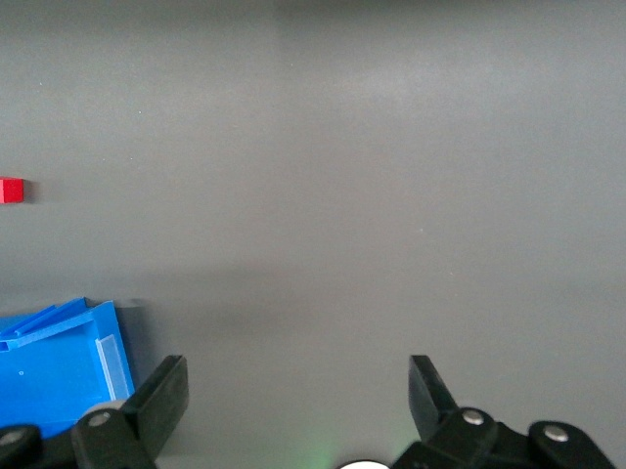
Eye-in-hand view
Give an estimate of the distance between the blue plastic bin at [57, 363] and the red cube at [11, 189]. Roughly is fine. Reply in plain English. It comes to 29 cm.
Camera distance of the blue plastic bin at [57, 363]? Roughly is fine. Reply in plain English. It's 63 cm away.
